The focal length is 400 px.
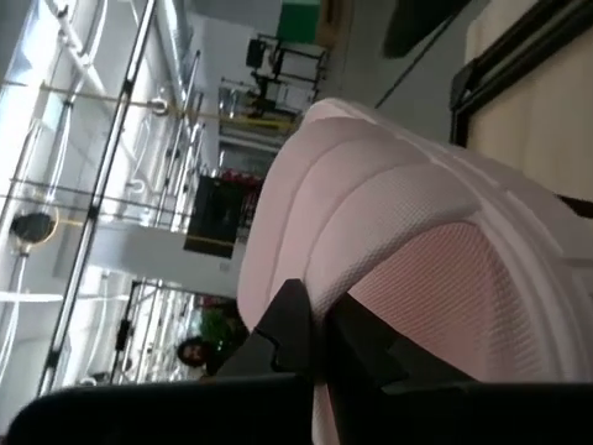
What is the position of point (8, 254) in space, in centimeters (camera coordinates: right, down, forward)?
(-256.9, 28.0, 341.4)

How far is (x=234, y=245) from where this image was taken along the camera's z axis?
299.1 centimetres

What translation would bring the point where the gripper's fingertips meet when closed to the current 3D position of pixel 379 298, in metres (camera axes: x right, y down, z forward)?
(0.024, 0.007, 0.034)

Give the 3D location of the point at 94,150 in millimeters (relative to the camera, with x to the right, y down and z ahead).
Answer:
(-2147, -768, 4143)

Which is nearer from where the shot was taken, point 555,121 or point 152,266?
point 555,121

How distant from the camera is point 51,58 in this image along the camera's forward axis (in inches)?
115.92

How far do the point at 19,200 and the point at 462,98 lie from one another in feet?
12.726

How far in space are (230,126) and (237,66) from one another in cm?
80.5

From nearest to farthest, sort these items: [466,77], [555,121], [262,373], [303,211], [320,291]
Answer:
[262,373], [320,291], [303,211], [555,121], [466,77]

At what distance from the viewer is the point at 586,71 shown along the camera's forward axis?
438 millimetres

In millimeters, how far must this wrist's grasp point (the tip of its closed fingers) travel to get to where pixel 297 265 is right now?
12

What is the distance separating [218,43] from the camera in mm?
5047

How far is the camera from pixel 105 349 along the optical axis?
409.7 centimetres

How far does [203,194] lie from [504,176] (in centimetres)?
303.6

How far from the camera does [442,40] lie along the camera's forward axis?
2802 millimetres

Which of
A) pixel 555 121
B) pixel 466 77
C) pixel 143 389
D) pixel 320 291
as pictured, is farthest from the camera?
pixel 466 77

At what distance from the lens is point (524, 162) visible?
50.2 cm

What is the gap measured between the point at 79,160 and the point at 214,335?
8.329 feet

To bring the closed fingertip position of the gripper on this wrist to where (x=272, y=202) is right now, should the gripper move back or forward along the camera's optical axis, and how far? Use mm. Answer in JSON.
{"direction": "forward", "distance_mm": 37}

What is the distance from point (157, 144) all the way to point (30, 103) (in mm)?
1912

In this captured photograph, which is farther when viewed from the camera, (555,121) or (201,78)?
(201,78)

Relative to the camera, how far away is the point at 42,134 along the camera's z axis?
3.430 m

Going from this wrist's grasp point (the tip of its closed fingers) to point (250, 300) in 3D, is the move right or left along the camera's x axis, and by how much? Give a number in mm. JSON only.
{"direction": "left", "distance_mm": 22}

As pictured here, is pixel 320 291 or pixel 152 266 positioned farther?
pixel 152 266

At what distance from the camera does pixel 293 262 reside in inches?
4.68

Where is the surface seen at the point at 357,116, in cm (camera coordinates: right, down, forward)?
(2.2, -3.9, 14.8)

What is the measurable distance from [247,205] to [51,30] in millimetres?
1950
